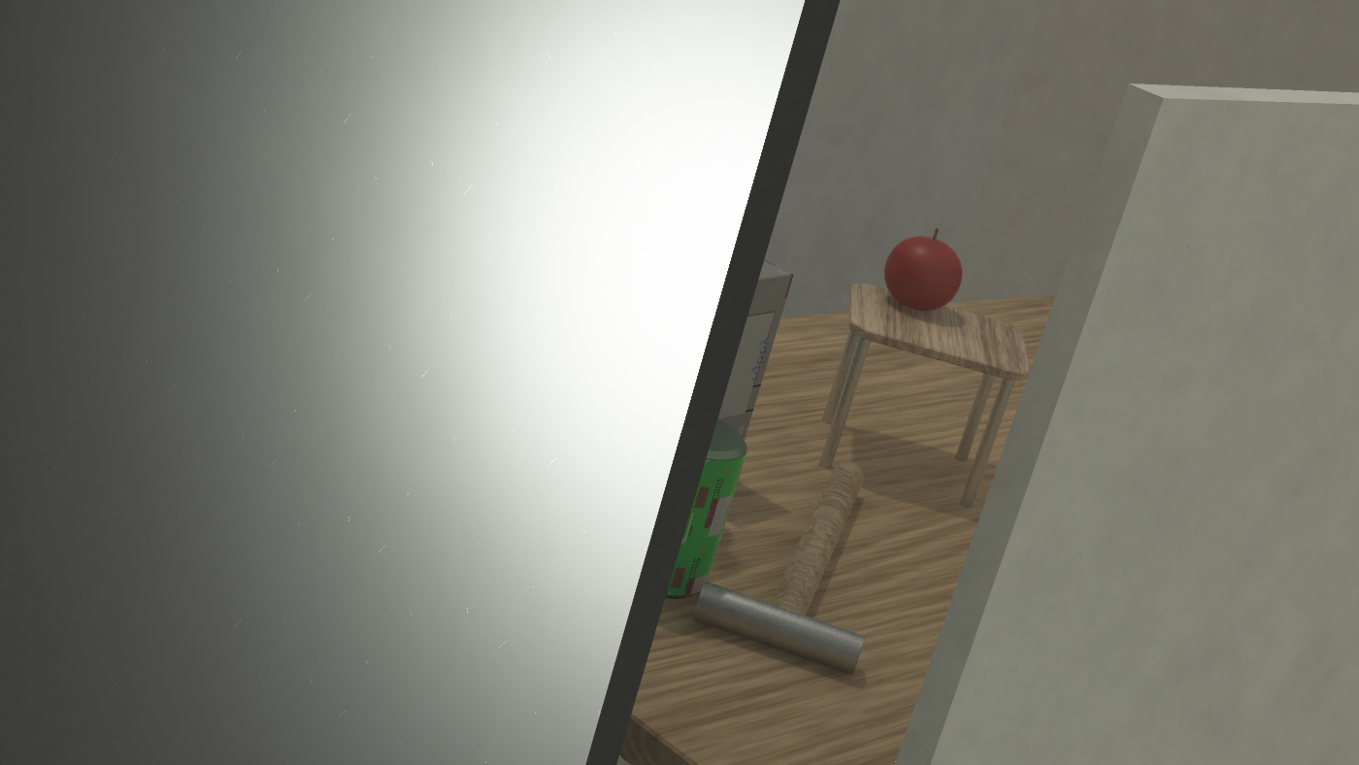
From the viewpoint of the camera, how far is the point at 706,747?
4.227 feet

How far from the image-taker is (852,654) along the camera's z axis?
55.53 inches

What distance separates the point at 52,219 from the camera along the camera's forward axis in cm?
117.1

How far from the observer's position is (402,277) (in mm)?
975

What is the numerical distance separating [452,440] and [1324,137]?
0.50 m

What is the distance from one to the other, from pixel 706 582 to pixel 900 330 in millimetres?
372

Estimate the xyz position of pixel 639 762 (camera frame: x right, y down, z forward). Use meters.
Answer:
(-0.024, 0.225, 1.298)

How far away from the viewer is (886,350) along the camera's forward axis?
2073mm

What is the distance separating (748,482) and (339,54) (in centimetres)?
75.3

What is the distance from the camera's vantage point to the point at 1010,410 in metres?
2.01

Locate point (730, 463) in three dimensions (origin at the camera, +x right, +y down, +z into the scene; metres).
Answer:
(0.033, 0.053, 1.429)

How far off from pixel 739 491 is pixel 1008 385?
0.23m

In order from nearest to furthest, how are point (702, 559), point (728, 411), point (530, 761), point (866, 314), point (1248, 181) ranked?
point (530, 761) → point (1248, 181) → point (702, 559) → point (728, 411) → point (866, 314)

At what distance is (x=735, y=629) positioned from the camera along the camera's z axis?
4.671ft

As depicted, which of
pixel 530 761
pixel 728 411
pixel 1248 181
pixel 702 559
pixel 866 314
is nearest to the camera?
pixel 530 761

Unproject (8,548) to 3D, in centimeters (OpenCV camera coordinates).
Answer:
(-37.7, 9.3, 123.0)

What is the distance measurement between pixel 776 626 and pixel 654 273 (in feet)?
1.93

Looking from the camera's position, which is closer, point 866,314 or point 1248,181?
point 1248,181

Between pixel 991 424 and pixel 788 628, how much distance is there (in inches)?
14.93

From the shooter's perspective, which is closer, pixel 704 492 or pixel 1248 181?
pixel 1248 181

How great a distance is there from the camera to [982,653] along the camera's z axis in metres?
1.12

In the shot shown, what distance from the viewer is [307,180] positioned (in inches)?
40.02

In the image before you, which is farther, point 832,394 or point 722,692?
point 832,394
